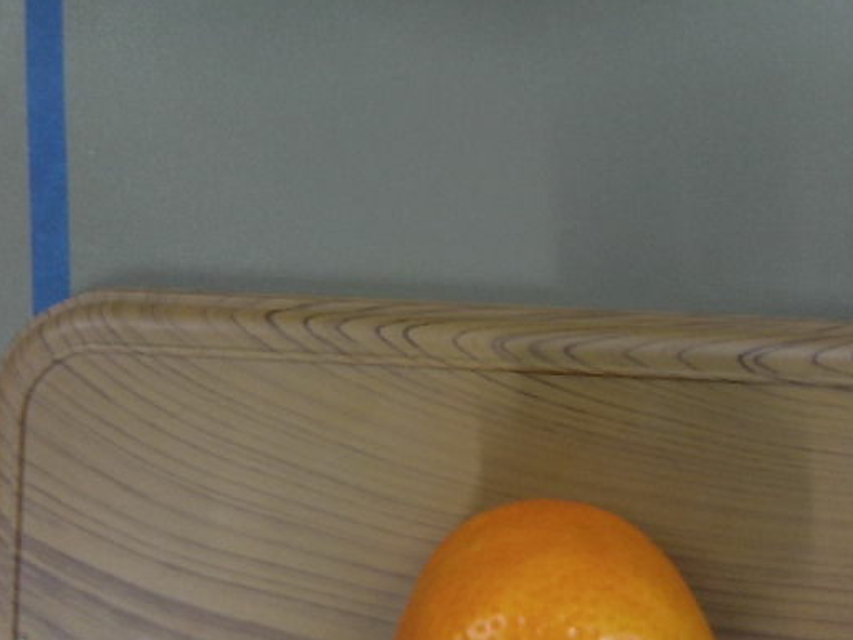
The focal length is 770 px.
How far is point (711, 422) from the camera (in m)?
0.185
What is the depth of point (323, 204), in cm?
20.0
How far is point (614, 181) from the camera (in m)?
0.199
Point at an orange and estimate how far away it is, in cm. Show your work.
Position in the image: (543, 582)
Edges: (417, 584), (685, 584)
Size in pixels = 685 - 417 = 268 px
Physical size ≈ 5.5 cm
Distance from the camera = focal length · physical size / size in pixels = 770 · 5.5 / 268 = 15.8 cm
